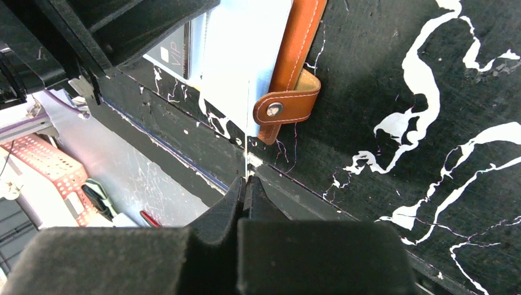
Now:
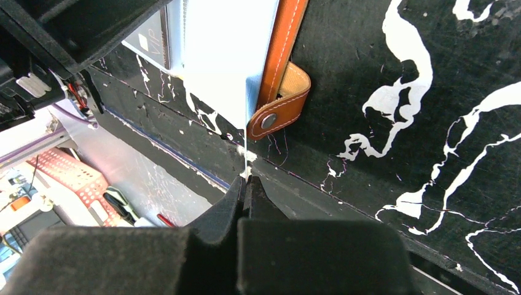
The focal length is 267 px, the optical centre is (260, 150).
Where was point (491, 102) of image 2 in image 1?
[485, 137]
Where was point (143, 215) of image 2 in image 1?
[123, 211]
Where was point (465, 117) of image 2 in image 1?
[462, 146]
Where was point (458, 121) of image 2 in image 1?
[456, 149]
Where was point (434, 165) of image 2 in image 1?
[430, 184]
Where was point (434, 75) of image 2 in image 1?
[440, 109]
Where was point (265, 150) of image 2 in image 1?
[272, 157]
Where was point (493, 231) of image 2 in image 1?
[474, 244]
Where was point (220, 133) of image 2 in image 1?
[228, 137]
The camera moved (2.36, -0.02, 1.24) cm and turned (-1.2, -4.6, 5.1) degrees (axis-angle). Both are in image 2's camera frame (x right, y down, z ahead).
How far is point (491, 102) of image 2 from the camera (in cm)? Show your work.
Match in image 1: (485, 137)
Lens distortion: small
With the camera's turn undone = (485, 137) rotated by (1.2, 4.6, -5.1) degrees = (522, 108)
Parallax in x = 522 - 491 = 31 px
Pixels from centre = 522 - 260 = 262 px
Depth = (focal length * move right - pixels from centre * move ahead) / parallax = (267 * 2.36 - 262 * 1.24) / 31 = (630.12 - 324.88) / 31 = 305.24 / 31 = 9.8 cm
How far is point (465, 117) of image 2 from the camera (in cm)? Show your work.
Match in image 1: (462, 146)
Lens distortion: small
With the camera's turn undone = (462, 146) rotated by (1.2, 4.6, -5.1) degrees = (497, 120)
Parallax in x = 497 - 465 = 32 px
Pixels from centre = 497 - 260 = 237 px
Depth = (focal length * move right - pixels from centre * move ahead) / parallax = (267 * 2.36 - 237 * 1.24) / 32 = (630.12 - 293.88) / 32 = 336.24 / 32 = 10.5 cm
